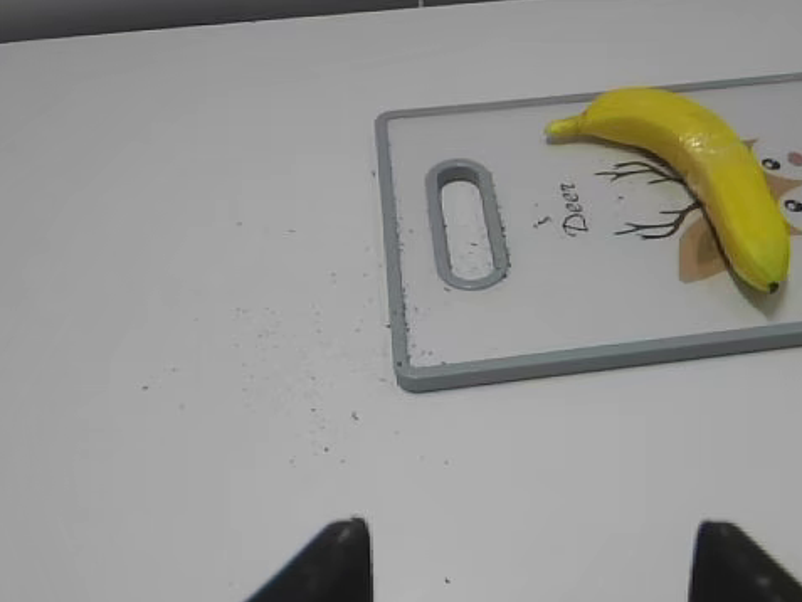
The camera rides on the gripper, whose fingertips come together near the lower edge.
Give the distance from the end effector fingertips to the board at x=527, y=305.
About 321 millimeters
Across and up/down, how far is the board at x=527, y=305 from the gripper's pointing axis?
Right by 2 millimeters, down by 50 millimeters
